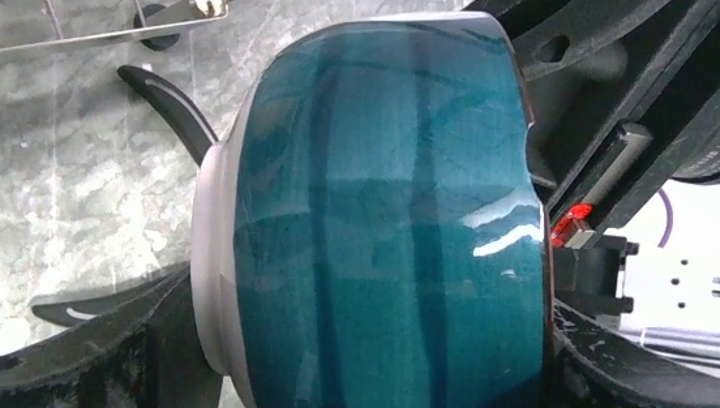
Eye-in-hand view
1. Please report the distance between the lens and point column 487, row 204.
3.4 inches
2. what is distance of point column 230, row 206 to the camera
3.8 inches
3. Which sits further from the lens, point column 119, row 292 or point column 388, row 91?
point column 119, row 292
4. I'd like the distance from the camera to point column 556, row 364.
3.0 inches
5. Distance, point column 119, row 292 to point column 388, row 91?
9.6 inches
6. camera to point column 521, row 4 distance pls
6.3 inches
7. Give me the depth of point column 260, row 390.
3.7 inches
